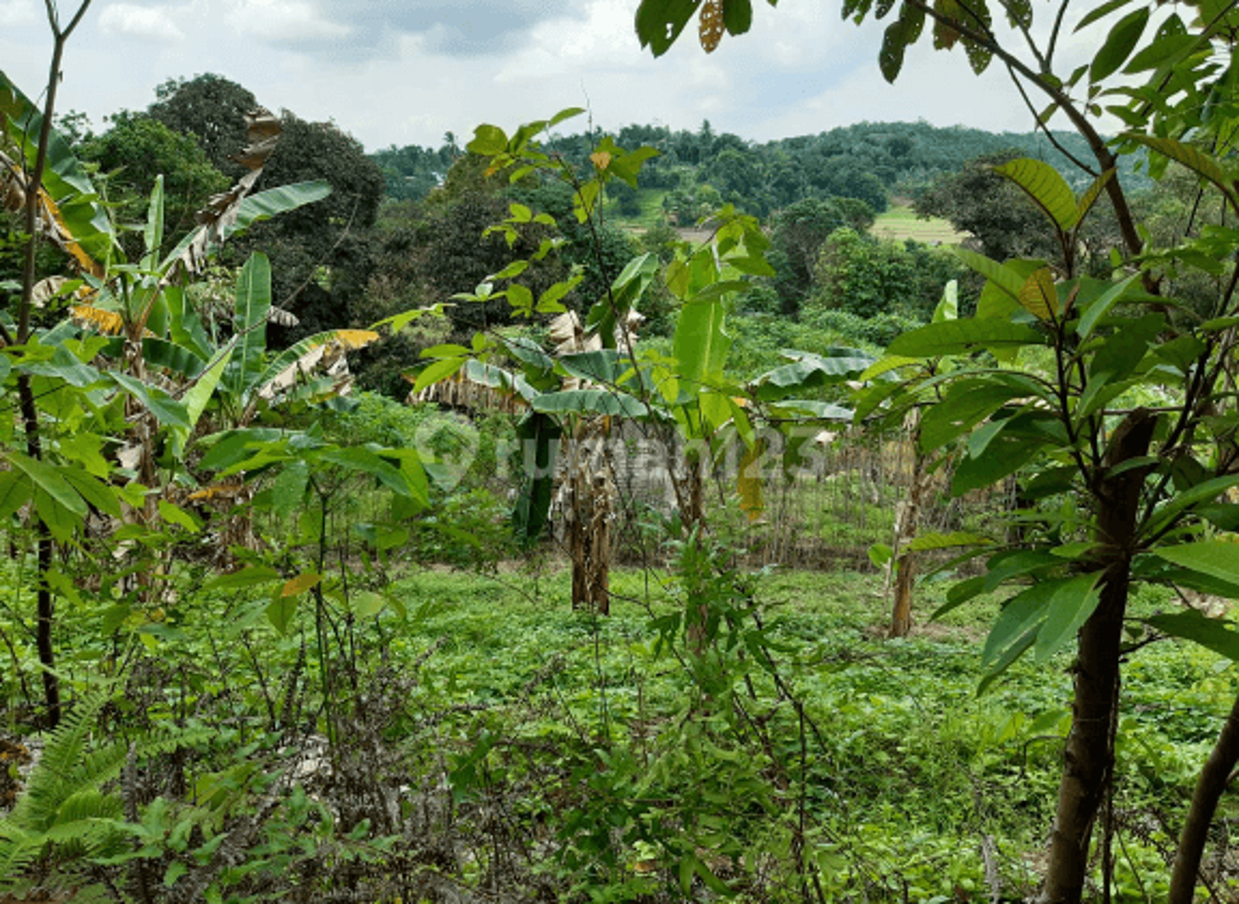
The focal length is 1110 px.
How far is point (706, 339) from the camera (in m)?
5.57
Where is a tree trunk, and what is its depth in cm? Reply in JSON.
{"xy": [39, 560], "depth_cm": 392.7}
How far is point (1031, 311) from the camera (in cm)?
278.9
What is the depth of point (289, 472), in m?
3.12
